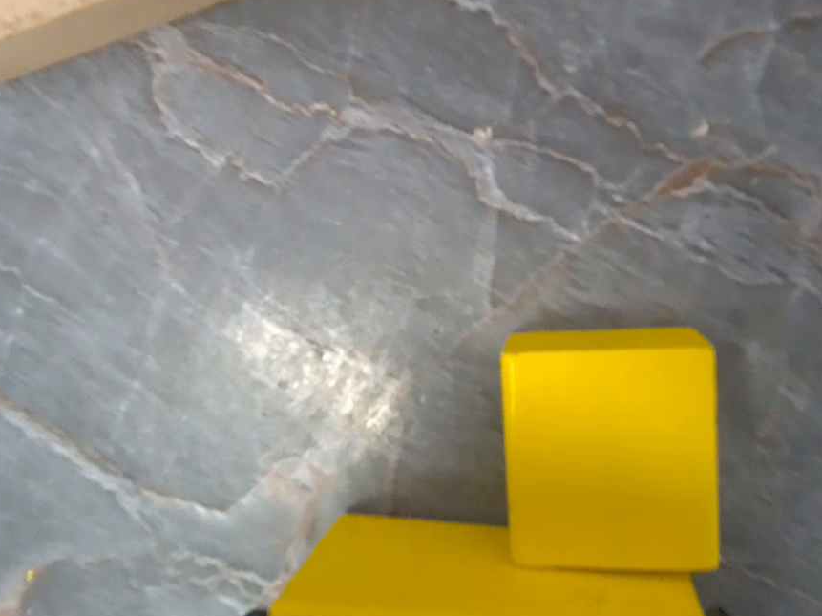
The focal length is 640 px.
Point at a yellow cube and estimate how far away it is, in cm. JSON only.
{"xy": [608, 447], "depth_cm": 9.0}
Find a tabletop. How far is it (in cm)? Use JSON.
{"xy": [449, 174], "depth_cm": 10.4}
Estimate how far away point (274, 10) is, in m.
0.105
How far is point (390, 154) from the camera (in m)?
0.105
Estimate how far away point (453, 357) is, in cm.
10.7
